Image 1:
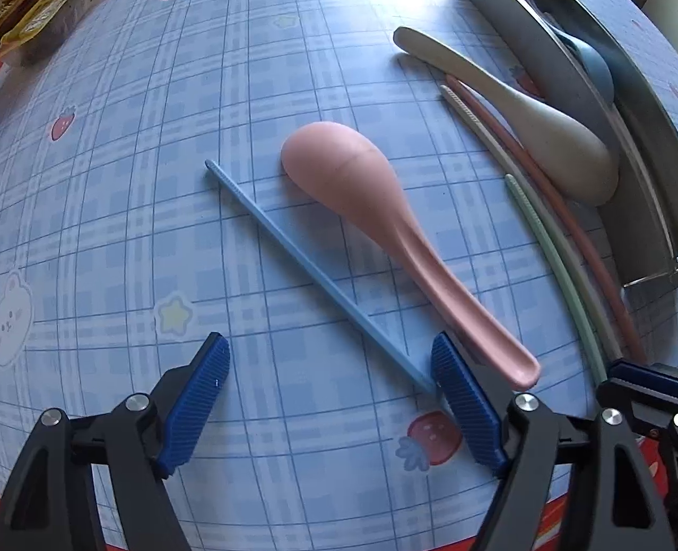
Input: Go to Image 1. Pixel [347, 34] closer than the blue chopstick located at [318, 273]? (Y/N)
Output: N
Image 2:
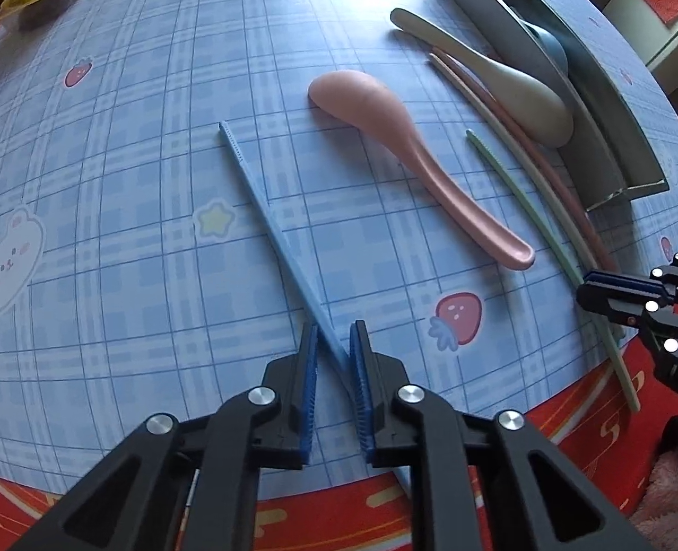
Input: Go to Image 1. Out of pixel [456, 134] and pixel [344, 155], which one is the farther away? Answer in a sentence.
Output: Given pixel [456, 134] and pixel [344, 155], the farther one from the lens is pixel [456, 134].
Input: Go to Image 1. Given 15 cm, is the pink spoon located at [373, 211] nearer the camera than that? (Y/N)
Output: Y
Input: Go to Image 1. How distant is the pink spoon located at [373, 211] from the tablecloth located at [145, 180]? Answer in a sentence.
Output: The tablecloth located at [145, 180] and the pink spoon located at [373, 211] are 11.4 cm apart.
